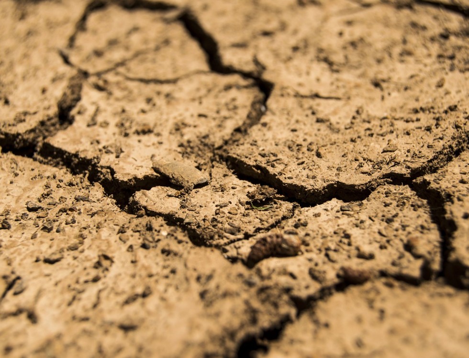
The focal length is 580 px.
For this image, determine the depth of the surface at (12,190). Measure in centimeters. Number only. 25.4
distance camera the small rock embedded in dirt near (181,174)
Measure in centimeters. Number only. 25.2
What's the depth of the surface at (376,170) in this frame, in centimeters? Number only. 24.8
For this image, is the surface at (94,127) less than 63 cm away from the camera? yes
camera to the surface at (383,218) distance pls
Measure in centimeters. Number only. 23.0
